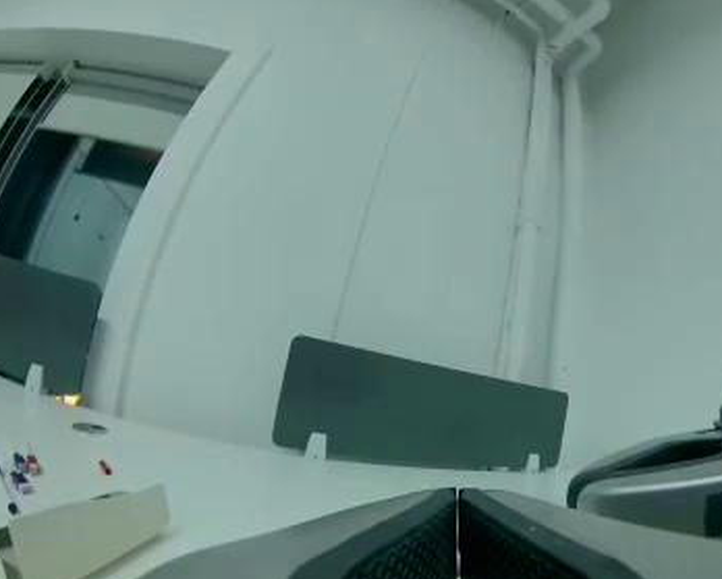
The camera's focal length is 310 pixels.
Q1. which is nearer, the surface at 442,167 or the surface at 546,426
A1. surface at 546,426

Q2. camera to the surface at 503,214 distance pls
I need it in centimetres. Roughly is fine.
A2. 106

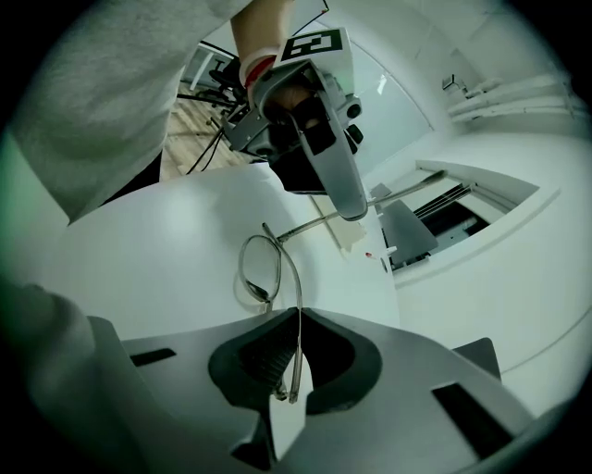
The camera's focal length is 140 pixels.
Q3. which is nearer, the surface at 351,113 or the surface at 346,310
A3. surface at 351,113

Q4. camera to the surface at 179,301 distance pls
I need it in centimetres. Roughly is fine.
A4. 7

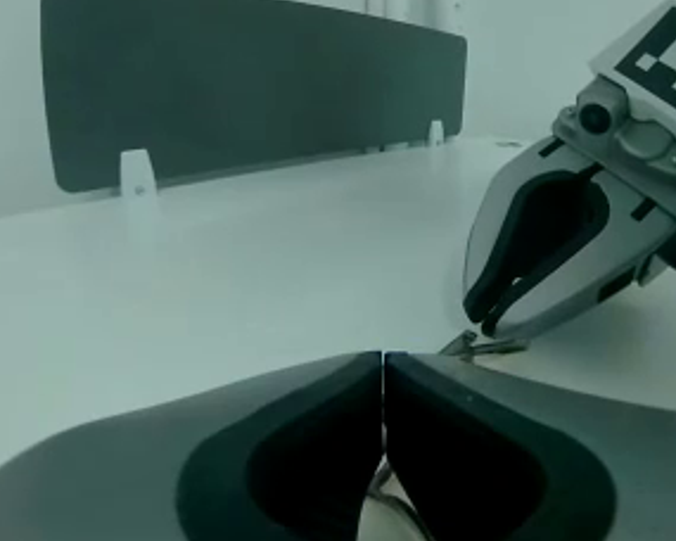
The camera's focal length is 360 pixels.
Q5. which is nearer, the surface at 648,383 or the surface at 385,24
A5. surface at 648,383

Q6. camera to the surface at 259,41 distance pls
I need it in centimetres. Roughly is fine.
A6. 43

